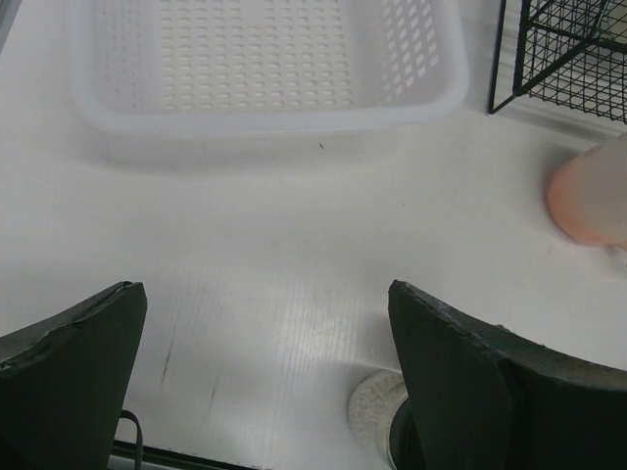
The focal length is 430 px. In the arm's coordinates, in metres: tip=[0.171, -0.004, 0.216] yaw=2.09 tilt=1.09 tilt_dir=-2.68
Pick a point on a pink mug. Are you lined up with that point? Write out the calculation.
Pink mug: at (613, 188)
Where the gripper would land if lowered straight down: (243, 313)
Error right in the image ≈ 0.276 m
Error up in the image ≈ 0.091 m
Image right, in the arm's axes = (cos(yaw), sin(yaw)) = (cos(2.09), sin(2.09)) = (-0.496, 0.868)
Image up, in the arm's axes = (-sin(yaw), cos(yaw)) = (-0.868, -0.496)
Move = error right × image right + error up × image up = 0.276 × (-0.496, 0.868) + 0.091 × (-0.868, -0.496) = (-0.216, 0.194) m
Target = tip + move = (0.171, -0.004) + (-0.216, 0.194) = (-0.045, 0.190) m
Distance to move = √((-0.216)² + 0.194²) = 0.290 m
Lined up (within 0.02 m)? 0.290 ≥ 0.02, so no
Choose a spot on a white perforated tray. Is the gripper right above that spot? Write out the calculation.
White perforated tray: at (192, 68)
Where the gripper would land if lowered straight down: (243, 313)
Error right in the image ≈ -0.049 m
Error up in the image ≈ 0.215 m
Image right, in the arm's axes = (cos(yaw), sin(yaw)) = (cos(2.09), sin(2.09)) = (-0.496, 0.868)
Image up, in the arm's axes = (-sin(yaw), cos(yaw)) = (-0.868, -0.496)
Move = error right × image right + error up × image up = -0.049 × (-0.496, 0.868) + 0.215 × (-0.868, -0.496) = (-0.162, -0.149) m
Target = tip + move = (0.171, -0.004) + (-0.162, -0.149) = (0.009, -0.153) m
Distance to move = √((-0.162)² + (-0.149)²) = 0.220 m
Lined up (within 0.02 m)? 0.220 ≥ 0.02, so no
